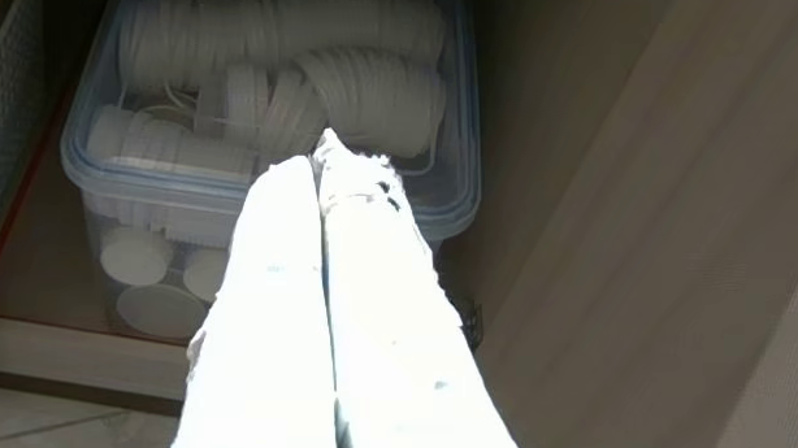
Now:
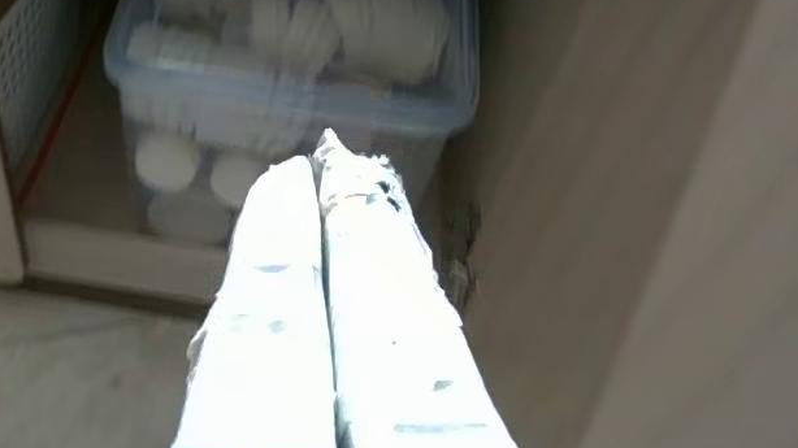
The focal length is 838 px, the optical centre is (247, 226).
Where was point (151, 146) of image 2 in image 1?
[117, 243]
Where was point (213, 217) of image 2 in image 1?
[188, 311]
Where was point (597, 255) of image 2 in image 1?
[624, 418]
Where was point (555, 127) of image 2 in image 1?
[569, 248]
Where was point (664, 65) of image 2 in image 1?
[708, 218]
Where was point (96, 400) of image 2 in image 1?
out of view
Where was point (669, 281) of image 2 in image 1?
out of view
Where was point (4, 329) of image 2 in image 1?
out of view
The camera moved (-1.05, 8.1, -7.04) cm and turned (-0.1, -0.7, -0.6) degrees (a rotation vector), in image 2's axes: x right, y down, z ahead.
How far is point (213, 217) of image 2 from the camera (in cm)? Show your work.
Same point in image 1: (188, 311)
Lens distortion: small
Corrected for the turn = (188, 311) rotated by (0.1, 0.7, 0.6) degrees = (197, 309)
Disparity in y = 309 − 217 = 92 px
Pixels from centre = 309 − 226 = 83 px
Depth = (focal length × move down − pixels from centre × move ahead) ÷ disparity = (838 × 8.1 − 83 × (-7.04)) ÷ 92 = (6787.8 − (-584.32)) ÷ 92 = 7372.12 ÷ 92 = 80.1 cm
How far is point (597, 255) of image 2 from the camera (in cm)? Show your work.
Same point in image 1: (624, 418)
Lens distortion: small
Corrected for the turn = (624, 418) rotated by (0.1, 0.7, 0.6) degrees = (634, 422)
Disparity in y = 422 − 255 = 167 px
Pixels from centre = 422 − 226 = 196 px
Depth = (focal length × move down − pixels from centre × move ahead) ÷ disparity = (838 × 8.1 − 196 × (-7.04)) ÷ 167 = (6787.8 − (-1379.84)) ÷ 167 = 8167.64 ÷ 167 = 48.9 cm
